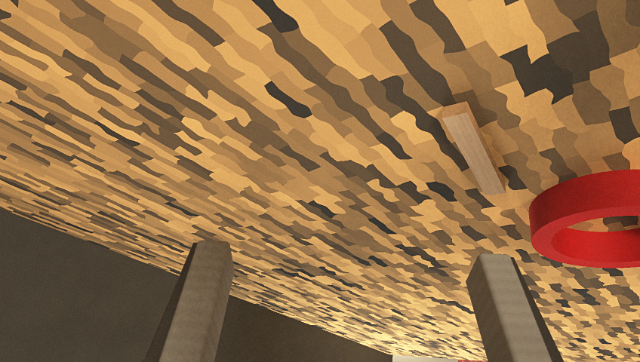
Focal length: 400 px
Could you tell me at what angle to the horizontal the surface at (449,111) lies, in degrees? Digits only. 90
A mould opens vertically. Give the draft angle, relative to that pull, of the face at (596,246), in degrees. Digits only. 0
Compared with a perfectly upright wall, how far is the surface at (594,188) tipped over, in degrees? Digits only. 0
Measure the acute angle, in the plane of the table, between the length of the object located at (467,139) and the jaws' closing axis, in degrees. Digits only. 55
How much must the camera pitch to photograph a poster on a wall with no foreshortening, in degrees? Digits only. 29
